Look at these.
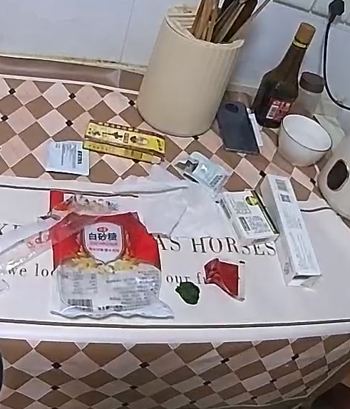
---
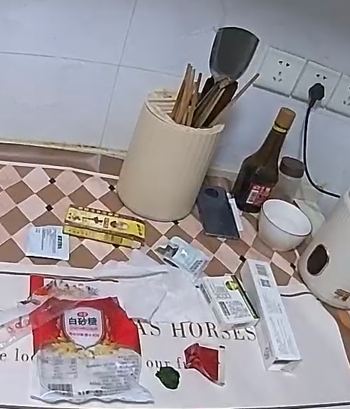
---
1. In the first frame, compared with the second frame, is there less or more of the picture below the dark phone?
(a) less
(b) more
(b) more
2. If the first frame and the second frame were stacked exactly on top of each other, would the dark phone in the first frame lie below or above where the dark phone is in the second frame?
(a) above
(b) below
(a) above
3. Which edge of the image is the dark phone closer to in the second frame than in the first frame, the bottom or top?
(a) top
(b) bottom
(b) bottom
